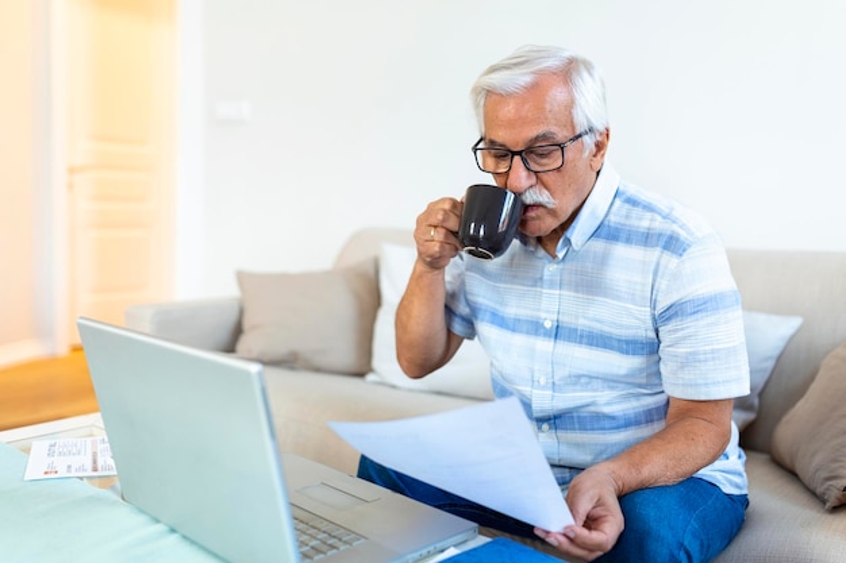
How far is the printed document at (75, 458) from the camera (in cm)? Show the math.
Endpoints: (25, 467), (114, 461)
Real size ≈ 12.5 cm
Size in pixels = √((114 - 25)² + (467 - 461)²) = 89 px
Focal length ≈ 890 px
Depth = focal length × real size / size in pixels = 890 × 12.5 / 89 = 125.0 cm
